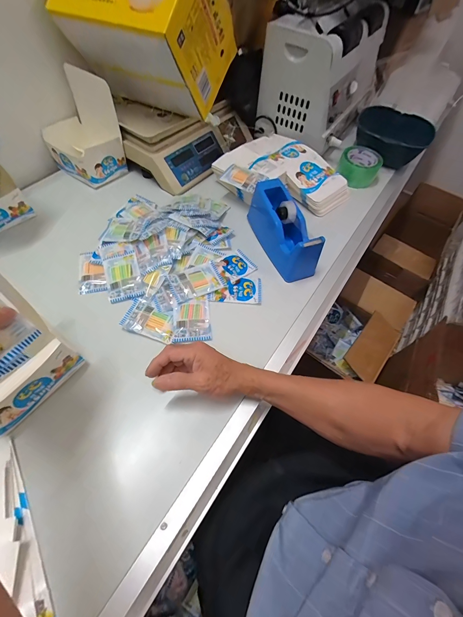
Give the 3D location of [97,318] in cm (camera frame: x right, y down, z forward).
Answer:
(-23.8, 1.7, 49.0)

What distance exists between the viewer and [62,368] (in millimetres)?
399

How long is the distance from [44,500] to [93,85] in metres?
0.758

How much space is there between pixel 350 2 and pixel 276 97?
34.4 centimetres

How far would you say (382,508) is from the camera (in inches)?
10.67

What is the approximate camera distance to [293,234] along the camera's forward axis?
1.881 ft

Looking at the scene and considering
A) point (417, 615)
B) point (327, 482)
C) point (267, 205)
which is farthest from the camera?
point (267, 205)

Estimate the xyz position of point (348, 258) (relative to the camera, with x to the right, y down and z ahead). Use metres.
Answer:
(0.312, -0.133, 0.737)

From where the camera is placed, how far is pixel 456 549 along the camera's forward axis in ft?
0.621

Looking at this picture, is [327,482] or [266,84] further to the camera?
[266,84]

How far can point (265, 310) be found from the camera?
528 mm

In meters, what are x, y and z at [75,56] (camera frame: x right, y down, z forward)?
(-0.331, -0.535, 0.588)

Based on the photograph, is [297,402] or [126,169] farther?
[126,169]

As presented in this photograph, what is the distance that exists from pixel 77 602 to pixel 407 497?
0.376 metres

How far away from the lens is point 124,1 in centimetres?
46.9

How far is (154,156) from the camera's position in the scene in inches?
25.19

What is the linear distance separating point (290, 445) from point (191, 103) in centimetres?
72.1

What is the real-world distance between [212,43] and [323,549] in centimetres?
84.9

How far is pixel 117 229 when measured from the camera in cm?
58.2

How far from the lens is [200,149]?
0.718 metres

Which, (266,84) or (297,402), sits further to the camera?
(266,84)

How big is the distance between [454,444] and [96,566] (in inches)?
16.80

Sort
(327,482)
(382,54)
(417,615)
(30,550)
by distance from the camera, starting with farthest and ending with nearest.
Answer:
1. (382,54)
2. (327,482)
3. (30,550)
4. (417,615)
